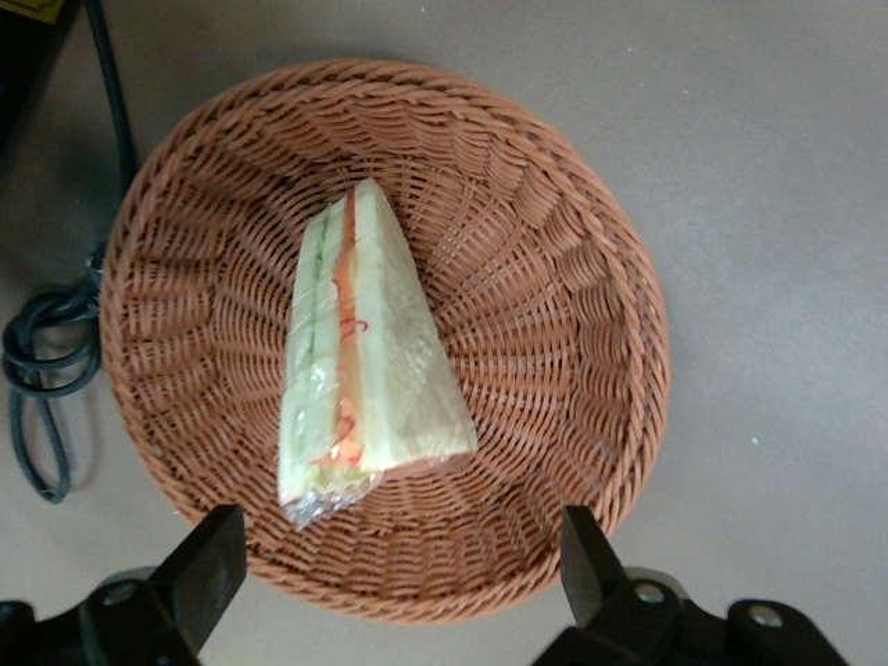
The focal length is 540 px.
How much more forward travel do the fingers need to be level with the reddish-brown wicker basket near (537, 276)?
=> 126 mm
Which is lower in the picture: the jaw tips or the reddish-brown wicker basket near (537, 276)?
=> the jaw tips
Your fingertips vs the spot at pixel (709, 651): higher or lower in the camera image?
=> higher
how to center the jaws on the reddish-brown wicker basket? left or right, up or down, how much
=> right by 59 mm / up by 65 mm
